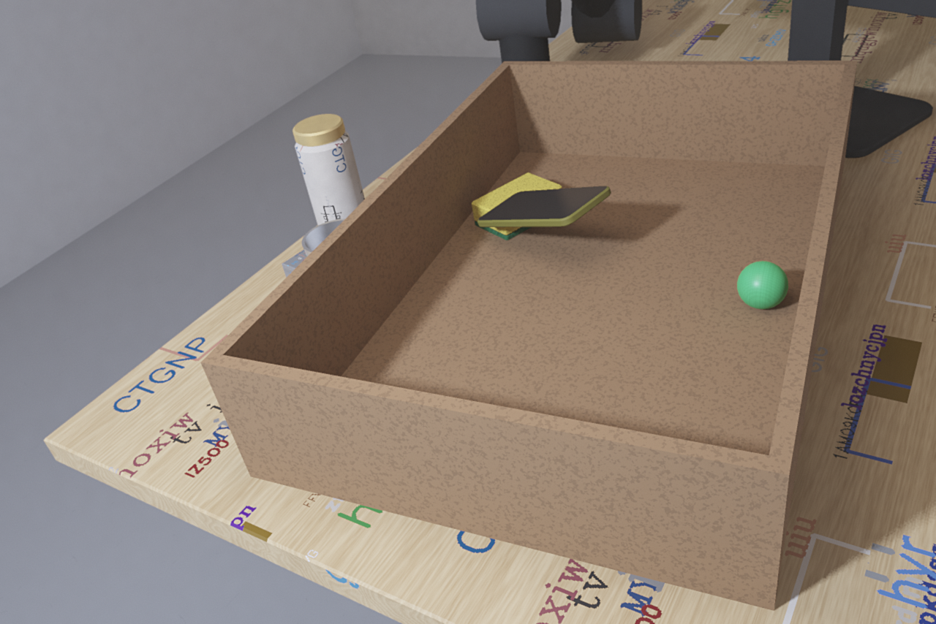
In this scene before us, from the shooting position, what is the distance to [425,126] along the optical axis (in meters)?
3.35

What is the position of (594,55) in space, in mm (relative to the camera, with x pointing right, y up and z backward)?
(205, 417, -1333)

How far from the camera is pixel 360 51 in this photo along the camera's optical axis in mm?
4235

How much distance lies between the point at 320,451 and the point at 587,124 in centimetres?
58.9

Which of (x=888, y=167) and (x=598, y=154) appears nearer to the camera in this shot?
(x=888, y=167)

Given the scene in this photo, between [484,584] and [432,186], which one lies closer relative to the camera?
[484,584]

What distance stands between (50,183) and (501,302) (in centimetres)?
257.1

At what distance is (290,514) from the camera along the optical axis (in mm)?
622

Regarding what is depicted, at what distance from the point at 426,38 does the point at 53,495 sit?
2865mm

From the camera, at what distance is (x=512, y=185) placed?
3.060 ft

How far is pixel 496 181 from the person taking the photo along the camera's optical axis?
3.325 feet

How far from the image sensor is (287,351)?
666 millimetres

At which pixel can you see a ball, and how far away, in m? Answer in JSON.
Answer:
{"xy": [763, 285], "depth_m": 0.706}

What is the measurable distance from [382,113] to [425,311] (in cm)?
287.0

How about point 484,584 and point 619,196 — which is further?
point 619,196

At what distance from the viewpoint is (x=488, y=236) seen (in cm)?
90.9

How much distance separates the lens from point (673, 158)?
0.99 m

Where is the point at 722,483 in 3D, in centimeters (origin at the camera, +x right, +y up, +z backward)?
(14.1, -9.5, -45.3)

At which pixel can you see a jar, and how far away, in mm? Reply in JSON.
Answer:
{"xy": [328, 166], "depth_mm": 886}
